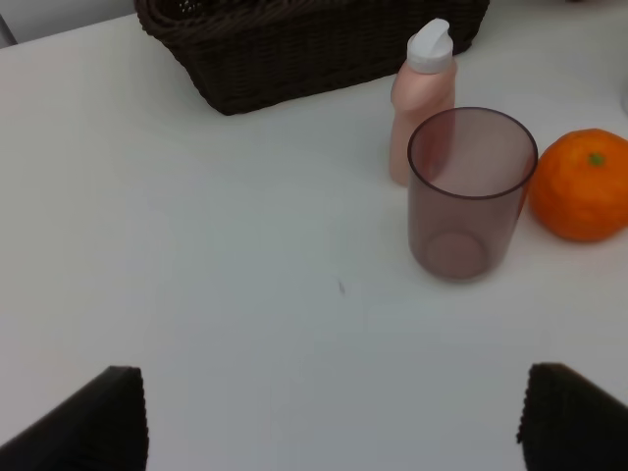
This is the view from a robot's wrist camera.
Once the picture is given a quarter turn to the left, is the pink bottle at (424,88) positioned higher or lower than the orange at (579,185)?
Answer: Lower.
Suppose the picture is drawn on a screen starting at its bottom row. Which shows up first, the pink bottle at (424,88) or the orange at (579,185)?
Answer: The orange.
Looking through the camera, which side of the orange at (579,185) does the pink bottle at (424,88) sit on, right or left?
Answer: Left.
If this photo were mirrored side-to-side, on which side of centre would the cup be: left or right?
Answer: Left.
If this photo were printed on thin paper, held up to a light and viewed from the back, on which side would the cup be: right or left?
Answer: Left.
